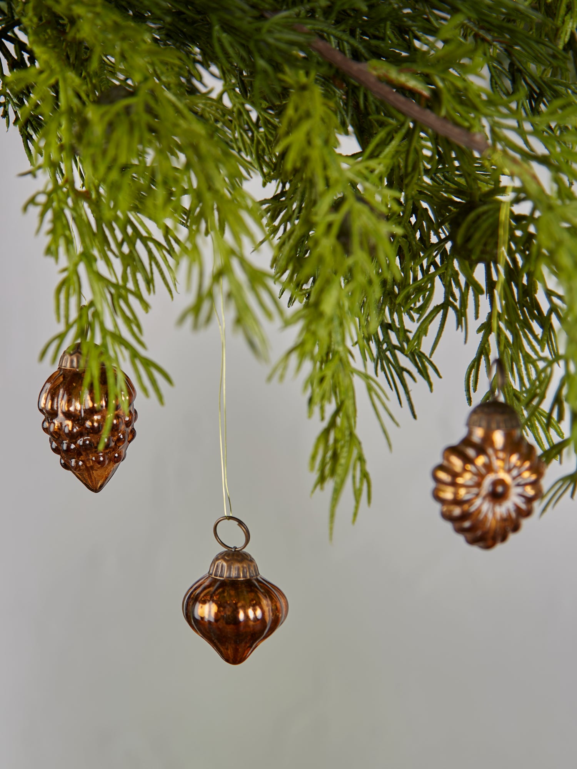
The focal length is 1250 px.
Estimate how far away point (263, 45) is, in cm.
32.8
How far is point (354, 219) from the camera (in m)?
0.30
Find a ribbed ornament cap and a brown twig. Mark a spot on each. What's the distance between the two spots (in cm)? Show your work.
Ribbed ornament cap: at (494, 416), depth ≈ 31.8 cm
Brown twig: at (394, 96), depth ≈ 31.1 cm
Difference in the image plane ≈ 8.4 cm
Depth difference = 31.8 - 31.1 = 0.7 cm
Total distance = sqrt(difference in the image plane^2 + depth difference^2) = sqrt(8.4^2 + 0.7^2) = 8.4 cm
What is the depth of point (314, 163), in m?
0.31
